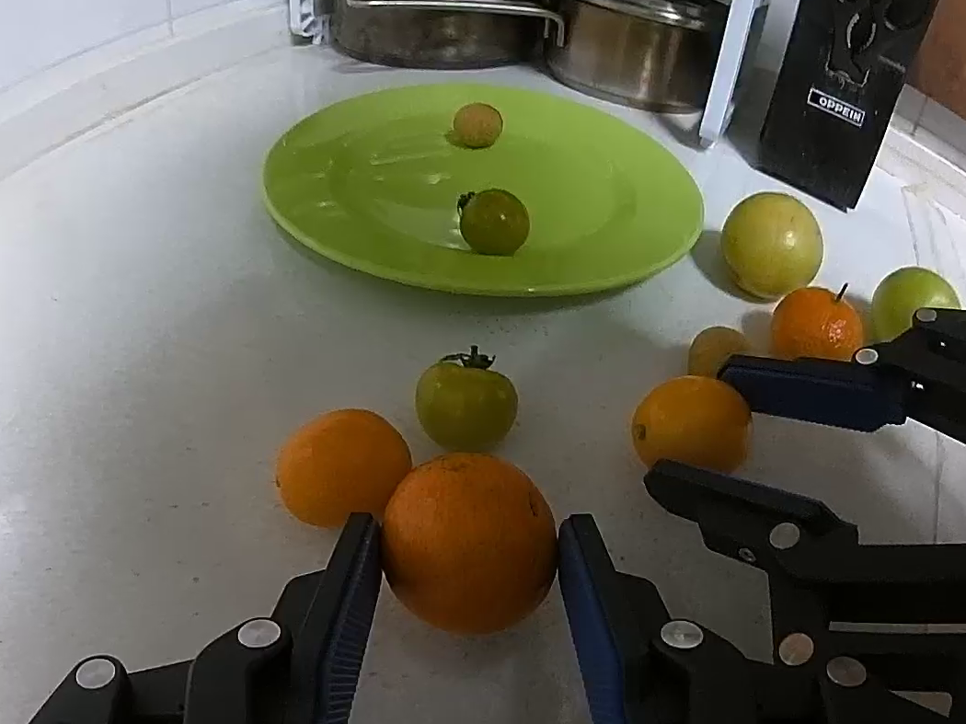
If the robot picked up the green fruit at x=769, y=235 and carried it over to the green tomato at x=463, y=401, would it move up or down in the image?
down
To bring the green fruit at x=769, y=235 to the green plate at x=365, y=181, is the motion to the right or to the left in the image?
left
In the wrist camera's frame, what's the left/right, up/down and forward/back translation from the green plate at x=365, y=181 to the green tomato at x=463, y=401?
right 5cm; down 11cm; back 11cm
Would the green tomato at x=463, y=401 turn out too wide for fingers spreading to 7cm?
no
